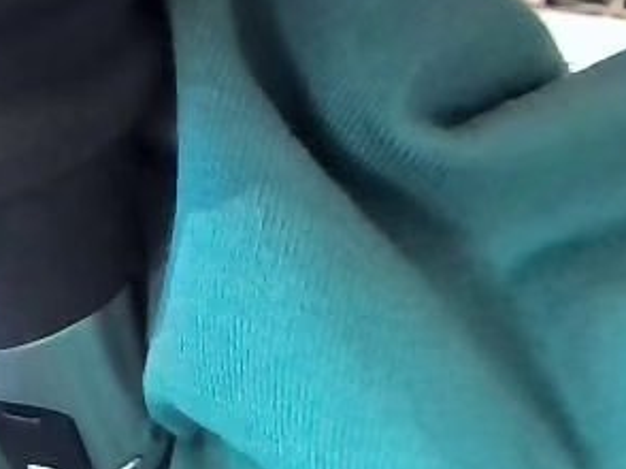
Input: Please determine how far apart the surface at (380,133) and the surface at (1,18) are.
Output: 3.7 cm
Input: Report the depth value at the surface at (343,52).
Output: 6.6 cm
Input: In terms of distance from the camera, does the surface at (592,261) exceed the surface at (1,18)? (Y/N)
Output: Y
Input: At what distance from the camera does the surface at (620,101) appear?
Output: 7.4 cm
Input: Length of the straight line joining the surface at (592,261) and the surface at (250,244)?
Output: 3.7 cm
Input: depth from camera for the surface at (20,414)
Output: 6.7 cm
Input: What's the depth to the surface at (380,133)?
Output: 6.7 cm
